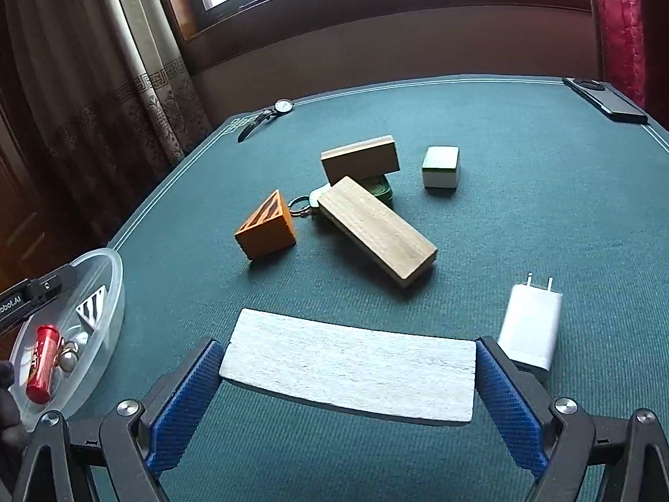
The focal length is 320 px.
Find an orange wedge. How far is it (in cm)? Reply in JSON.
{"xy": [266, 227], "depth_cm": 23.7}
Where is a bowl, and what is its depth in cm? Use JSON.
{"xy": [110, 300], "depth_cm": 21.4}
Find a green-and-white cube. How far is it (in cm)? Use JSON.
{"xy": [442, 165], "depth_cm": 24.7}
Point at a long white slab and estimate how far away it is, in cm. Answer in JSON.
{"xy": [352, 370], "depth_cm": 9.8}
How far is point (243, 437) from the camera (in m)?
0.149
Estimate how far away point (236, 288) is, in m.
0.236
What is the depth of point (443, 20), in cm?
53.3
